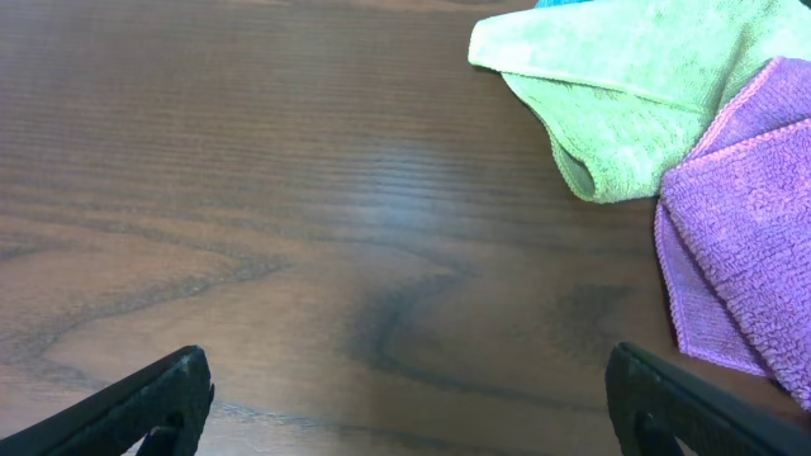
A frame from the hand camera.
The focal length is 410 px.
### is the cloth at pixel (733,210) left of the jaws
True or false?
false

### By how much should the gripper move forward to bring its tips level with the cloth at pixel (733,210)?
10 centimetres

